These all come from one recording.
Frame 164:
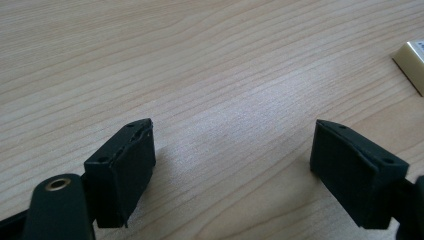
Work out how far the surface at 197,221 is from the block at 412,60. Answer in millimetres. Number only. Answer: 148
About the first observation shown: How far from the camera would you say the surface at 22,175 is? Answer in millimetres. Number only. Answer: 102
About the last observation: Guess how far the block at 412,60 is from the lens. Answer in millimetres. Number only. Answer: 124
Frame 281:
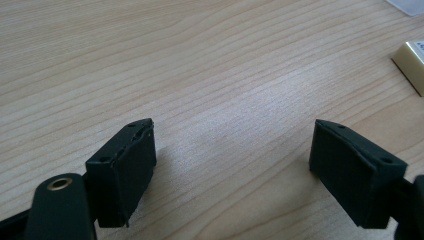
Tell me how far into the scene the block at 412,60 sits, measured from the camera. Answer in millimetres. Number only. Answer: 124
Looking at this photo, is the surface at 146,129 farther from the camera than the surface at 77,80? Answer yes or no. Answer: no
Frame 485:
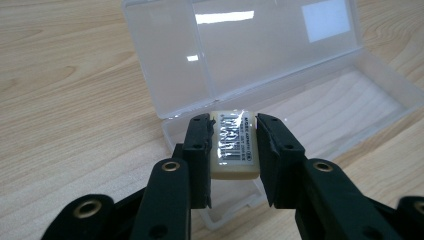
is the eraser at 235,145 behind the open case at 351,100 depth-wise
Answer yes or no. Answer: no
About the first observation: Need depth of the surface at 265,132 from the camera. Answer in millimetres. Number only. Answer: 113
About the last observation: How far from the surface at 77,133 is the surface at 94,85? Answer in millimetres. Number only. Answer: 46
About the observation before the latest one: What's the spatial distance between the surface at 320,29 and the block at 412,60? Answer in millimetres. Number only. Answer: 56
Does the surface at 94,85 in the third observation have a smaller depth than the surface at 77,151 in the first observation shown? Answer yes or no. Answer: no
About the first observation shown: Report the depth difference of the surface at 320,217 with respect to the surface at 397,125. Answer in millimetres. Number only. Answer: -21
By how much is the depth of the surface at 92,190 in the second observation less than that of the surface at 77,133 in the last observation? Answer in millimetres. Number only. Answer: 90
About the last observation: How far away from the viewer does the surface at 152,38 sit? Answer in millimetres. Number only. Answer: 132
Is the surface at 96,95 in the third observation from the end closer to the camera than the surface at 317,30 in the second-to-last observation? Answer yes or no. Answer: yes
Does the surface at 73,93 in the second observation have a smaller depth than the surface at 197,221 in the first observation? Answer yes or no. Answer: no
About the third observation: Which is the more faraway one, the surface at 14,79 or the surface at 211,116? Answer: surface at 14,79
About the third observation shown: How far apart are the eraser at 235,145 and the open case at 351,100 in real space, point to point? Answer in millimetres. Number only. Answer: 160
